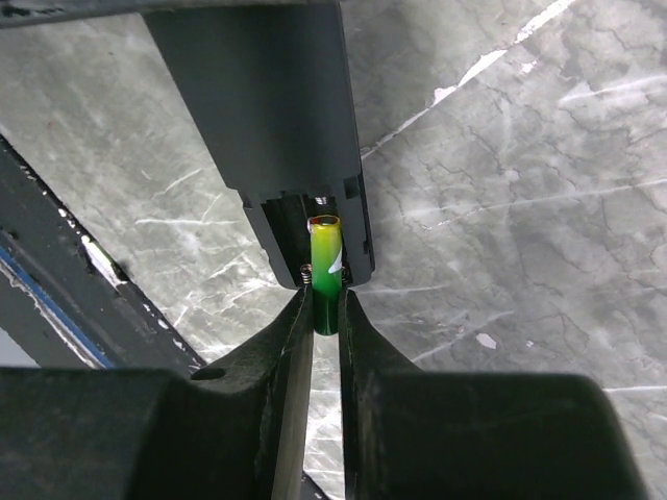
**Quick one: the surface at (x=546, y=67) or the surface at (x=220, y=243), which is farther out from the camera? Reply in plain English.**
The surface at (x=220, y=243), by depth.

**Can you tell how much farther the camera is from the surface at (x=631, y=438) than from the surface at (x=455, y=55), in metres? Reply in plain English.**
The surface at (x=631, y=438) is farther by 0.035 m.

**Depth to the surface at (x=191, y=143), please. (Unit: metres) Reply in plain English.**
Depth: 0.161 m.

